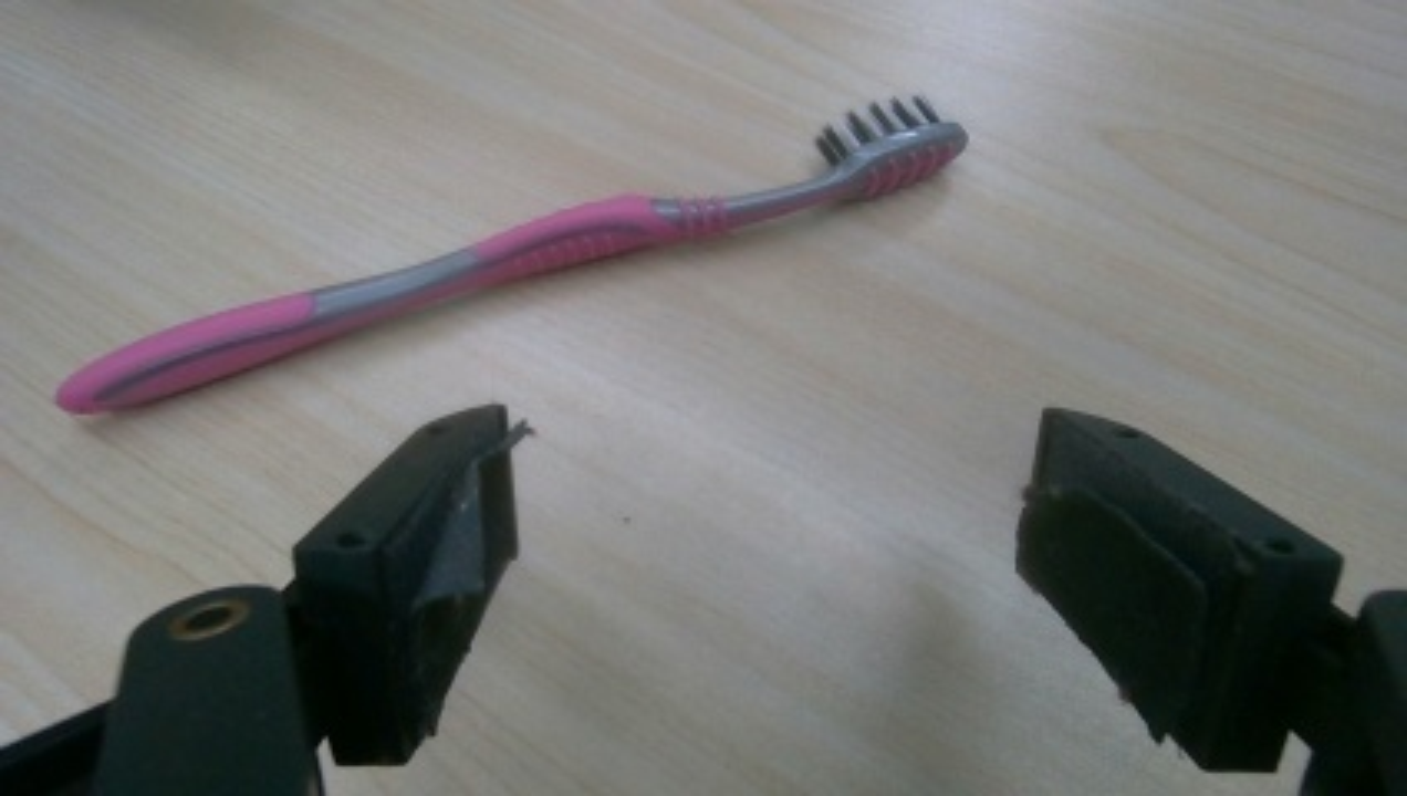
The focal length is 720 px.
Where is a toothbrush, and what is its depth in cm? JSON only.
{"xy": [499, 276], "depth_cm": 14.8}
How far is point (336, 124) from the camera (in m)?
0.171
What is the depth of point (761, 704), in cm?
11.9
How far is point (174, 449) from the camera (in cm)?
13.7
